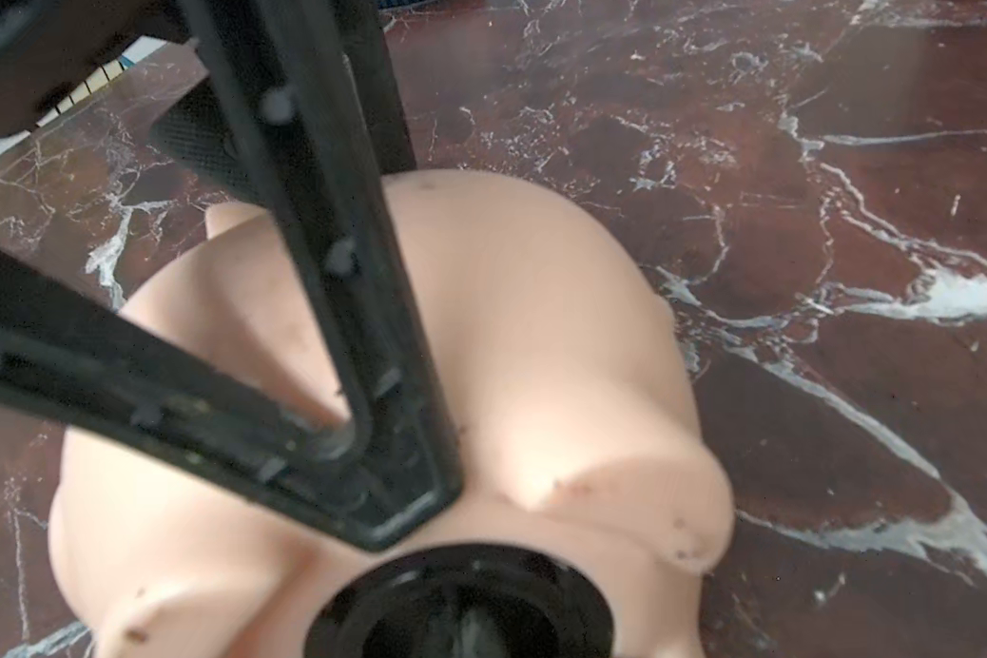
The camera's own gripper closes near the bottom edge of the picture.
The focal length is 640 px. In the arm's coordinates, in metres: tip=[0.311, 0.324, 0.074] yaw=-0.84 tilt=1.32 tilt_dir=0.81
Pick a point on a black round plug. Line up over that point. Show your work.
Black round plug: pixel (581, 634)
Where the gripper would land: (460, 640)
Error right in the picture ≈ 0.018 m
Error up in the picture ≈ -0.001 m
Picture right, in the arm's axes = (cos(yaw), sin(yaw)) = (cos(-0.84), sin(-0.84)) = (0.667, -0.745)
Picture up, in the arm's axes = (-sin(yaw), cos(yaw)) = (0.745, 0.667)
Move = error right · picture right + error up · picture up = 0.018 · (0.667, -0.745) + (-0.001) · (0.745, 0.667) = (0.011, -0.014) m
Goal = tip + move = (0.311, 0.324) + (0.011, -0.014) = (0.322, 0.310) m
Length of the move = √(0.011² + (-0.014)²) = 0.018 m
Already lined up (within 0.02 m)? 0.018 < 0.02, so yes
